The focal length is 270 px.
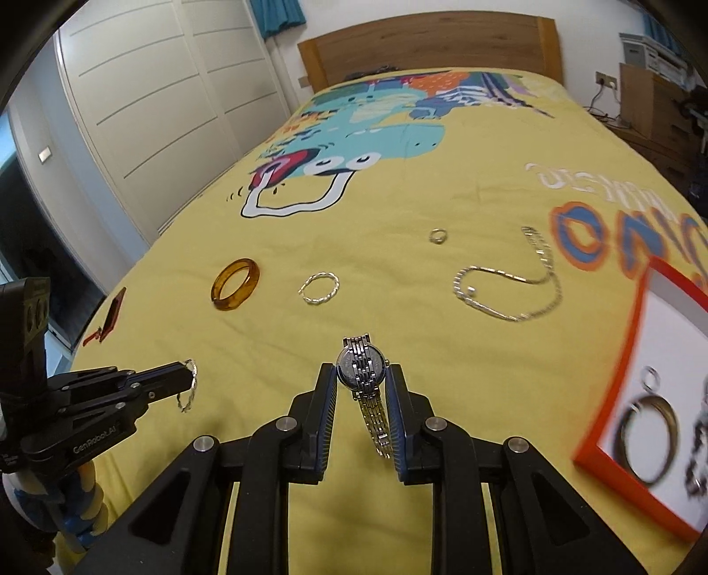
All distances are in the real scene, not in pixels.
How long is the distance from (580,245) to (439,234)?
0.159 metres

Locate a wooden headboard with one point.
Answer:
(434, 44)

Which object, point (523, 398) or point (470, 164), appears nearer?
point (523, 398)

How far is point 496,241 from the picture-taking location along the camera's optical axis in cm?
24.4

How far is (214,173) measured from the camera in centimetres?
114.6

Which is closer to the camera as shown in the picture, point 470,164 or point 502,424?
point 502,424

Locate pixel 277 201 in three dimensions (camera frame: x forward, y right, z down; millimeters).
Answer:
(442, -146, -178)

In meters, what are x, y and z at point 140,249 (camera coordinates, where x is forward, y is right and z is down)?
(0.915, -0.990, -0.237)

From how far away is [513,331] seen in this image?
7.23 inches

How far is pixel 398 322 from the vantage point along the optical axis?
220mm

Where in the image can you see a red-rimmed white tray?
(629, 354)

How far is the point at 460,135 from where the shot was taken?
1.519 feet

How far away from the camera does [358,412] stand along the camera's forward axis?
182mm

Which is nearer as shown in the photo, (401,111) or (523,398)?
(523,398)

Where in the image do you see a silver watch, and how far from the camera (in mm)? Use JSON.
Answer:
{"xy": [359, 366], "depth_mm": 116}

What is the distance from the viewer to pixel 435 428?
2.86 inches

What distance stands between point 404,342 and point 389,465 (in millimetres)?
93

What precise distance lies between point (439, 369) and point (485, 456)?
4.87 inches

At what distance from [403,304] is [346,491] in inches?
6.03

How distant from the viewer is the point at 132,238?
86.2 cm
